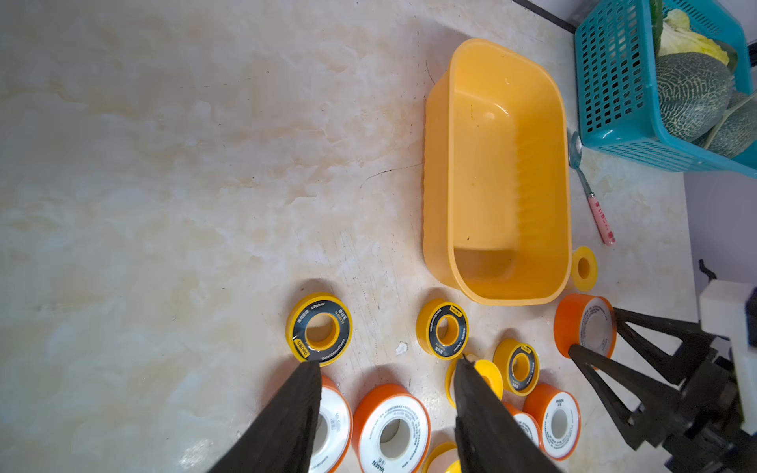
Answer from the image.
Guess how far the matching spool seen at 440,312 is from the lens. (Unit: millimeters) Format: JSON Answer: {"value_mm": 266}
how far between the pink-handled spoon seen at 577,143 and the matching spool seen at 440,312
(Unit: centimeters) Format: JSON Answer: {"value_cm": 32.8}
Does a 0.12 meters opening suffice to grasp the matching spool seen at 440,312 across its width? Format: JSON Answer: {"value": true}
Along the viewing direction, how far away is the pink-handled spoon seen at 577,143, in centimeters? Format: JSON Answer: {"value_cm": 39.2}
